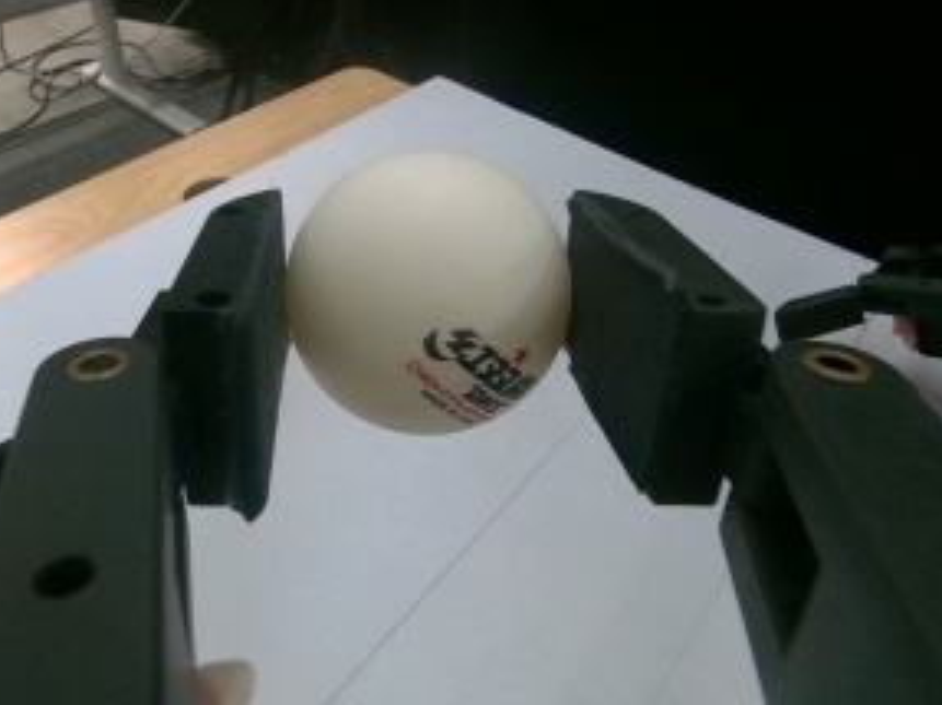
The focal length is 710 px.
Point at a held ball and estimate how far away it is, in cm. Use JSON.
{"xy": [428, 293], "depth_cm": 10.2}
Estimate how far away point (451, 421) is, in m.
0.110
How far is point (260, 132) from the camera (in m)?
0.616
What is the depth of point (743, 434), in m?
0.082
